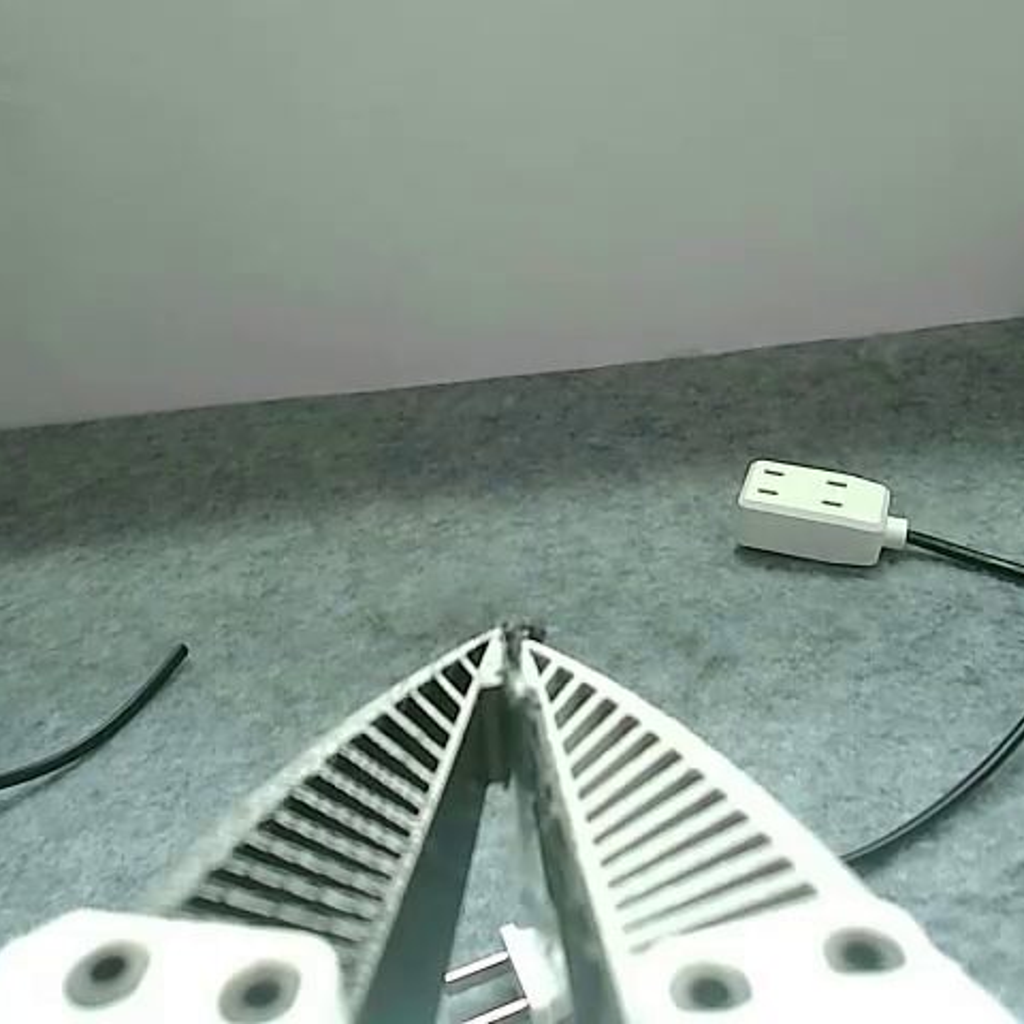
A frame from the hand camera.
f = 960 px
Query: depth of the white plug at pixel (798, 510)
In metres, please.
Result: about 0.325m
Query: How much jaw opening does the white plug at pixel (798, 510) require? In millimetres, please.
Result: about 32mm
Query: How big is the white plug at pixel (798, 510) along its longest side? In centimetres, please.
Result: about 5.7cm
